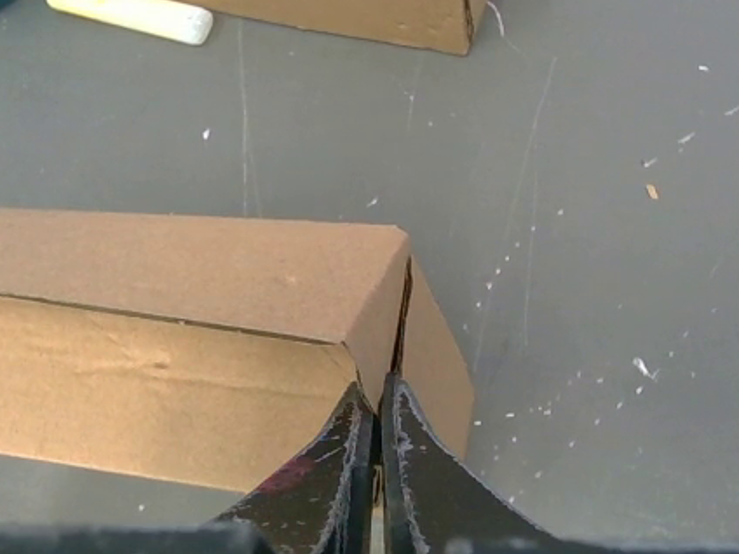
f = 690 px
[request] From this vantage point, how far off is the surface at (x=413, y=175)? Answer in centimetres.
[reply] Looks like 37.0 centimetres.
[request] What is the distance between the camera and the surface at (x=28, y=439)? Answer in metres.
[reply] 0.175 metres or so.
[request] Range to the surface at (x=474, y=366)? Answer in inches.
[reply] Close to 13.0 inches.
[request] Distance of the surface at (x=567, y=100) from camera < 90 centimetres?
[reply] Yep
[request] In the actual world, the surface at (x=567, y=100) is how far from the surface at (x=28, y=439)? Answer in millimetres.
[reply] It comes to 303 millimetres.
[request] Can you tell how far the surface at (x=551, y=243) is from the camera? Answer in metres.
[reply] About 0.342 metres.
